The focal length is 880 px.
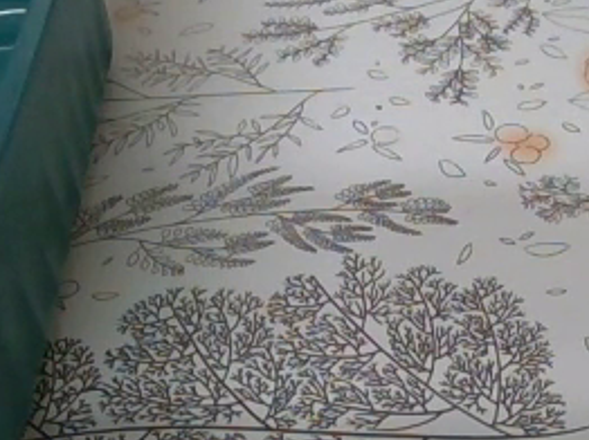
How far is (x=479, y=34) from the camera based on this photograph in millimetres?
286

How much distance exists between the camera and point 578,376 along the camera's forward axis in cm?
19.4

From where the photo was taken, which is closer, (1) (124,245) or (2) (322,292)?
(2) (322,292)

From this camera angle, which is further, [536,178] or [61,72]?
[536,178]

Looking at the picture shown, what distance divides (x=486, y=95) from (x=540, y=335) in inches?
3.55

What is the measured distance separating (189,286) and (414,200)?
6.4 cm

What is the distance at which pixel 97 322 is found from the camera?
8.84 inches

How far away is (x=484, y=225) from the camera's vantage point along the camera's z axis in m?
0.229

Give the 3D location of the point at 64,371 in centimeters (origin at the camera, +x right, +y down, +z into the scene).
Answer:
(-5.4, 3.6, 21.5)

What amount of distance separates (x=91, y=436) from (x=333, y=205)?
0.285 ft

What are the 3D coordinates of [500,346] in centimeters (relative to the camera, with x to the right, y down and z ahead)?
(4.8, 3.0, 20.2)

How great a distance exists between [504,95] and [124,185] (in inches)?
4.56

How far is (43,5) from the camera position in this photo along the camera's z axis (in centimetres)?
20.2

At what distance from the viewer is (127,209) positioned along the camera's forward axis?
0.251m

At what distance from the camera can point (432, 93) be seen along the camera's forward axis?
0.269 m

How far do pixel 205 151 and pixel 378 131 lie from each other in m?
0.051

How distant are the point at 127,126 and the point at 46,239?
2.97 inches

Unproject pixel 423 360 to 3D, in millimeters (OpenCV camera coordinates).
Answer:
(30, 33, 203)

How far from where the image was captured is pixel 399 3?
30.4 centimetres

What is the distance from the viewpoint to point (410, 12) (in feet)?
0.985
